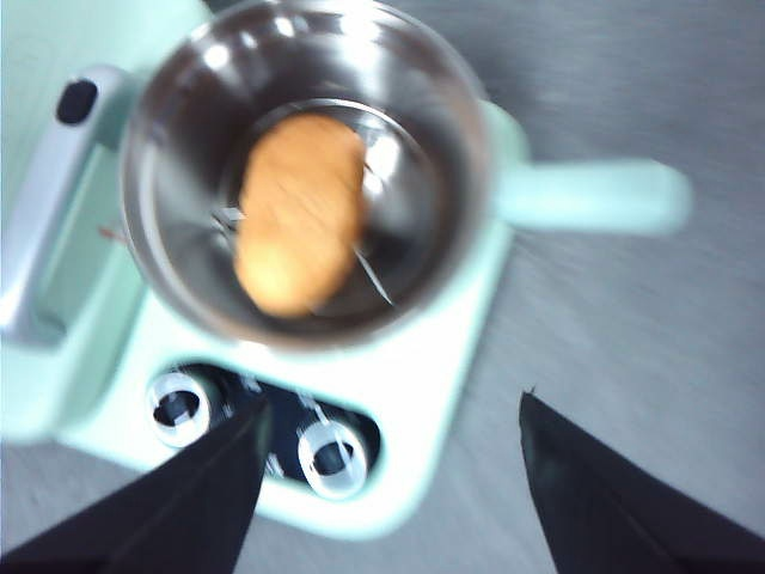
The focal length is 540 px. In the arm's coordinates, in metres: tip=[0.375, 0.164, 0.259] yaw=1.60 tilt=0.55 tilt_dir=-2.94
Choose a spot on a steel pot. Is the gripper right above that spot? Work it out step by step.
Steel pot: pixel (167, 154)
Where the gripper would land: (424, 393)
Error right in the image: about -0.102 m
Error up in the image: about 0.099 m
Image right, in the arm's axes = (cos(yaw), sin(yaw)) = (cos(1.60), sin(1.60)) = (-0.029, 1.000)
Image up, in the arm's axes = (-sin(yaw), cos(yaw)) = (-1.000, -0.029)
Move = error right * image right + error up * image up = -0.102 * (-0.029, 1.000) + 0.099 * (-1.000, -0.029) = (-0.096, -0.105) m
Goal = tip + move = (0.375, 0.164) + (-0.096, -0.105) = (0.279, 0.059) m
Distance to move = sqrt((-0.096)^2 + (-0.105)^2) = 0.142 m
Lined up (within 0.02 m)? 0.142 >= 0.02, so no
